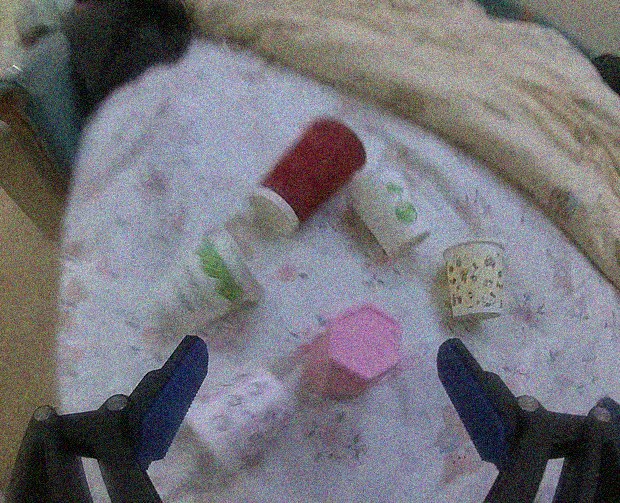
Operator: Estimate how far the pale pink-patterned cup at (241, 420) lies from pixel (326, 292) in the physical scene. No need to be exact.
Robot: About 15 cm.
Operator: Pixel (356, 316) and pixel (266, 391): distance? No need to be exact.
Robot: I get 9 cm.
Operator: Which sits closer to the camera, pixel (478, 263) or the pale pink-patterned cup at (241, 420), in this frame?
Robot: The pale pink-patterned cup at (241, 420) is in front.
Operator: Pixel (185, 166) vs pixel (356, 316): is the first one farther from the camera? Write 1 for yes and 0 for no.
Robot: 1
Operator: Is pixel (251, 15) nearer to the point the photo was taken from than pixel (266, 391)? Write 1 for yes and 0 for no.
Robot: 0
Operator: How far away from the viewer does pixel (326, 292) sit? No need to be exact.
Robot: I'd estimate 30 cm.
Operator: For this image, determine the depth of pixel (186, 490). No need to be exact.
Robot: That's 18 cm.
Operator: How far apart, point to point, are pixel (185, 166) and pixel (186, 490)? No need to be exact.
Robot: Looks like 38 cm.
